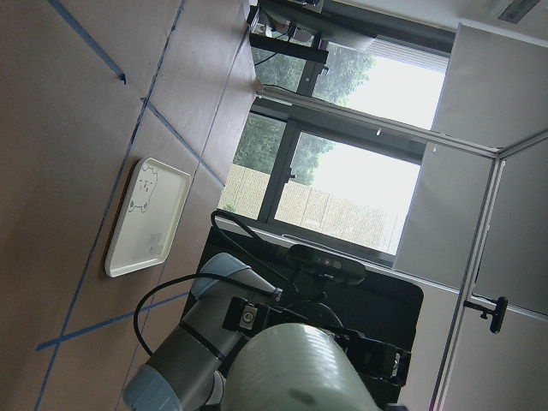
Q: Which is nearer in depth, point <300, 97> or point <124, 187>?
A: point <124, 187>
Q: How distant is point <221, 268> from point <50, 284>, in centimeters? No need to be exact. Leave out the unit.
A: 23
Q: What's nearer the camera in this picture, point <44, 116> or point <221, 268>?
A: point <44, 116>
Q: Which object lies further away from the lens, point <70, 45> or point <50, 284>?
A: point <50, 284>
